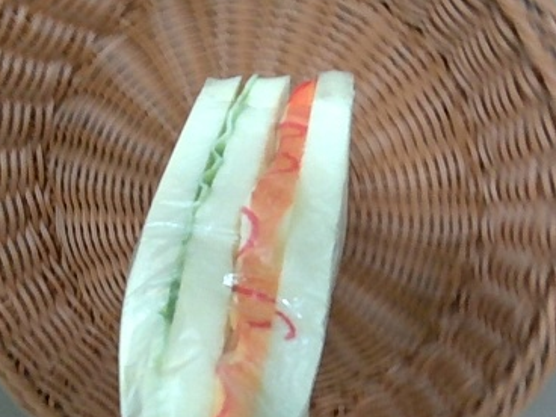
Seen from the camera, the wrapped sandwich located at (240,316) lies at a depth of 13 centimetres.
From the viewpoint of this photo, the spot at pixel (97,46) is 29 centimetres away.
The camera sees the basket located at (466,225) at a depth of 28 centimetres.
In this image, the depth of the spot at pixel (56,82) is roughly 29 centimetres.
